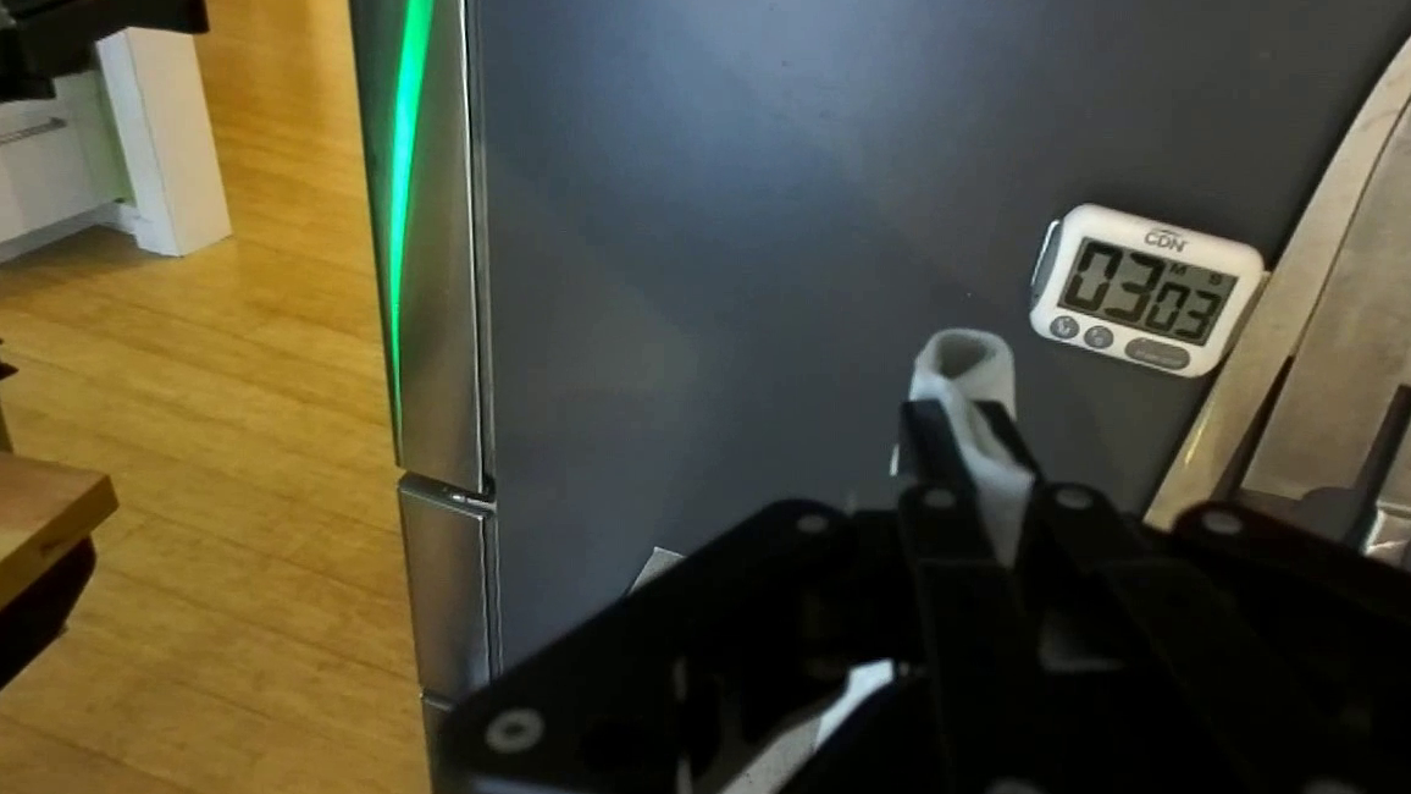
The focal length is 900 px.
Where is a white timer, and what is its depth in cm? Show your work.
Pixel: (1154, 288)
Edges: (1037, 262), (1242, 318)
Span in the image = sqrt((1242 - 1037)^2 + (318 - 262)^2) = 213 px
Actual span: about 8.5 cm
Distance = focal length * actual span / span in the image = 900 * 8.5 / 213 = 35.9 cm
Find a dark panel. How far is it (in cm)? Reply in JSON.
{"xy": [731, 238], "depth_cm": 44.4}
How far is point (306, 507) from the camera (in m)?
1.713
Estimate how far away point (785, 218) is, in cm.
42.9
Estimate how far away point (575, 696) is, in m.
0.090
